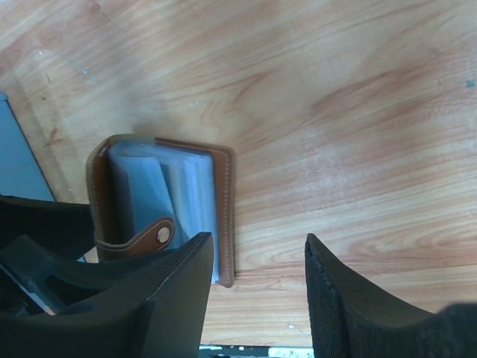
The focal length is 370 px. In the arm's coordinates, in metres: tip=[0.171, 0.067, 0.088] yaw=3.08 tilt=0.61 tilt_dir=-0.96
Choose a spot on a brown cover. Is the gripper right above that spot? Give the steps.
Brown cover: at (221, 154)
Where the gripper would land: (311, 180)
Offset right in the image: about -0.056 m
Offset up in the image: about 0.011 m
Image right, in the arm's axes = (cos(yaw), sin(yaw)) = (cos(3.08), sin(3.08)) = (-0.998, 0.062)
Image up, in the arm's axes = (-sin(yaw), cos(yaw)) = (-0.062, -0.998)
Move = offset right * image right + offset up * image up = -0.056 * (-0.998, 0.062) + 0.011 * (-0.062, -0.998) = (0.055, -0.014) m
Goal = tip + move = (0.171, 0.067) + (0.055, -0.014) = (0.226, 0.053) m
Length of the move = sqrt(0.055^2 + (-0.014)^2) = 0.057 m
Lined up (within 0.02 m)? 0.057 >= 0.02, so no
